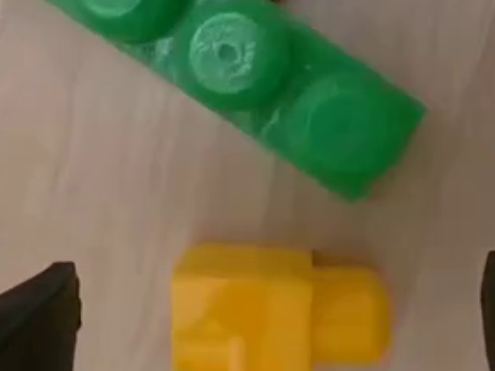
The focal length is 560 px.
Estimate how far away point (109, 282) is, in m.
0.186
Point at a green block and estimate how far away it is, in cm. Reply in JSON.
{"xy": [213, 36], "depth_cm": 13.0}
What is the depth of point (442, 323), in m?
0.166
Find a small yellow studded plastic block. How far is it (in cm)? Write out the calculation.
Position in the image: (270, 313)
Endpoints: (172, 309), (388, 326)
Apparent span = √((388 − 172)² + (326 − 309)²) = 217 px
True span ≈ 5.8 cm
Depth = focal length × true span / apparent span = 560 × 5.8 / 217 = 15.0 cm
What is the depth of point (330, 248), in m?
0.168
